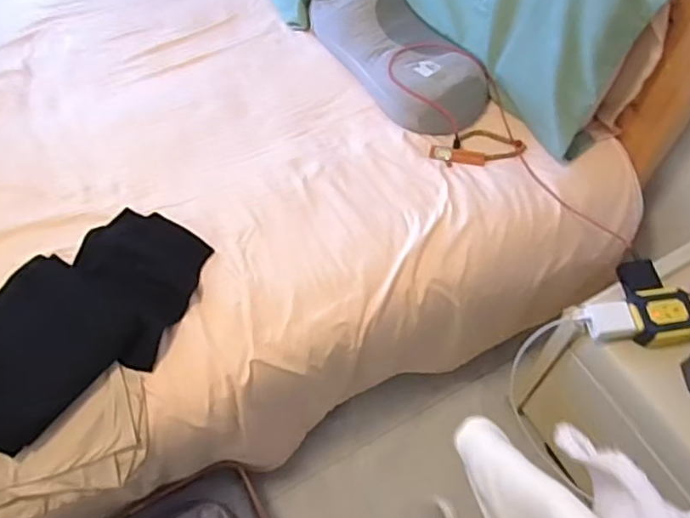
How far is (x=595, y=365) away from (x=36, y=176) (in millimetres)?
1124

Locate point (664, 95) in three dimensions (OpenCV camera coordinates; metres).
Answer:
(0.571, -0.291, 1.074)

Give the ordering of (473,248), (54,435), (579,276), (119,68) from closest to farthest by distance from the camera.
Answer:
(54,435) < (473,248) < (579,276) < (119,68)

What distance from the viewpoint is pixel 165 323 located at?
1.03 meters

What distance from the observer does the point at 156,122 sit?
1265 millimetres

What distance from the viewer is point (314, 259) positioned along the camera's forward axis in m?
1.10

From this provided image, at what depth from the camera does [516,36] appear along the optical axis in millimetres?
1151

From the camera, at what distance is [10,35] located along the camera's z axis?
4.818 ft

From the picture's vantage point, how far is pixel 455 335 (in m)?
1.25

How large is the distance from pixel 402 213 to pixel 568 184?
32.2cm

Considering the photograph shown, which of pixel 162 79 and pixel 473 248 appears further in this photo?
pixel 162 79

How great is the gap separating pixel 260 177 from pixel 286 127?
146 millimetres

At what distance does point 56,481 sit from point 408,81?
94.2cm

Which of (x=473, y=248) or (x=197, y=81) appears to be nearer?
(x=473, y=248)

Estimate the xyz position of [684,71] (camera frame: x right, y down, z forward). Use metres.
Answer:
(0.577, -0.318, 1.022)

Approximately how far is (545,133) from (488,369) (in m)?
0.58

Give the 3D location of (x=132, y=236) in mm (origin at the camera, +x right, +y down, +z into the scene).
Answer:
(-392, -43, 1118)

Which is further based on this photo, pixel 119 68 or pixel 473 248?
pixel 119 68

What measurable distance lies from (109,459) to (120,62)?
890 mm

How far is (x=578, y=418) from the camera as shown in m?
1.24

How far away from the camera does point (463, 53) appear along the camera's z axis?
1.25 metres

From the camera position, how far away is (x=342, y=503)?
4.480 ft

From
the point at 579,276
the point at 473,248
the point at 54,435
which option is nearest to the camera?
the point at 54,435
